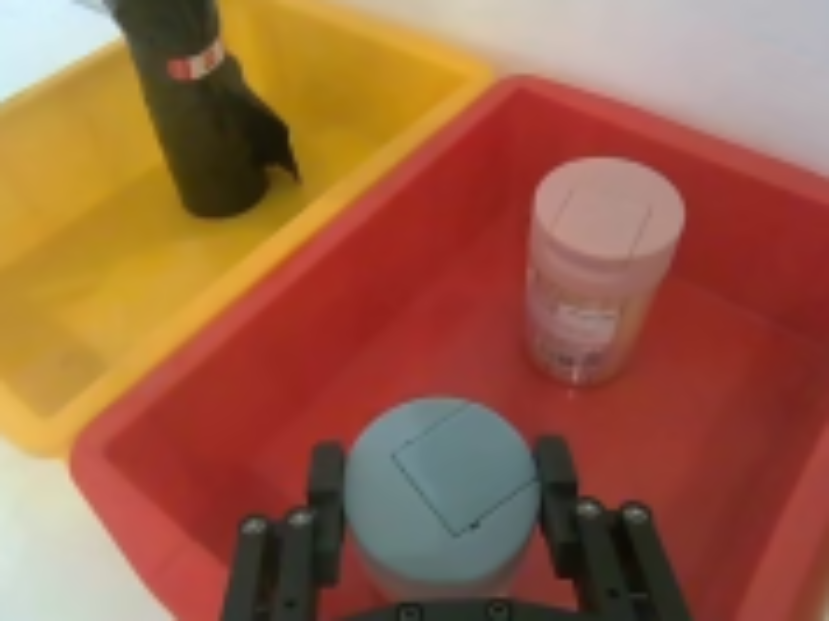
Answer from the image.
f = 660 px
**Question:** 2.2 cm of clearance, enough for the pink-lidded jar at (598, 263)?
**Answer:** no

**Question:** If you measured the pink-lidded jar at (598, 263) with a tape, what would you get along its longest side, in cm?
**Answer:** about 8.8 cm

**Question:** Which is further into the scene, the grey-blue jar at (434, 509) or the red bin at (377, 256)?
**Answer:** the red bin

